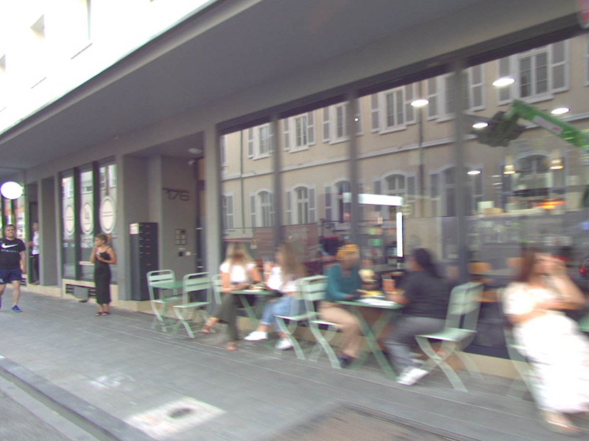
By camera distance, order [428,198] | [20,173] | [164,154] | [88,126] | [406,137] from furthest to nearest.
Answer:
[406,137], [20,173], [428,198], [164,154], [88,126]

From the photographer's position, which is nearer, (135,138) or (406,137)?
(135,138)

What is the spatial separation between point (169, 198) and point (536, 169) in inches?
466

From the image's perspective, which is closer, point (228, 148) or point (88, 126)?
point (228, 148)

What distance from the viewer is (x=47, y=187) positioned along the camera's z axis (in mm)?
14007

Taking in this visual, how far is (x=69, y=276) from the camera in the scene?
12.9 metres

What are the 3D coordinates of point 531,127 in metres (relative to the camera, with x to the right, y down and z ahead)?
(7.88, -3.01, 14.94)

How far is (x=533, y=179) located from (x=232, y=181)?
11.7 m

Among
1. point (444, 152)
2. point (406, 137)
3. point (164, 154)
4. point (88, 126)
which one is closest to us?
point (88, 126)

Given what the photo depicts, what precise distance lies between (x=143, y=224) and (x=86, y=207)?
2.51m

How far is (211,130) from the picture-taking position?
7.69m

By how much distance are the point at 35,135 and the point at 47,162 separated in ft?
11.8

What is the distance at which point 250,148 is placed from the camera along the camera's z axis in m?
8.07

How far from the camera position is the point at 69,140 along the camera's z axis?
1078 cm

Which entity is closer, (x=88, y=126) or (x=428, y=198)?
(x=88, y=126)

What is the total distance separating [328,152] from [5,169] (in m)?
10.0

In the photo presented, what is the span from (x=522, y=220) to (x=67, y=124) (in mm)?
9625

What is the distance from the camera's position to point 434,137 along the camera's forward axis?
17.8m

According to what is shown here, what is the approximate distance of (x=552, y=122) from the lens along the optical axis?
12.2m

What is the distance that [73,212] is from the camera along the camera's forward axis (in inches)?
479

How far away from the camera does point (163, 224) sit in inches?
396

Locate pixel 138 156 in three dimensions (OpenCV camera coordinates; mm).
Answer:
(-3151, -1272, 10183)

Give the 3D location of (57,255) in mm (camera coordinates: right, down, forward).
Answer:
(-6011, 882, 12953)
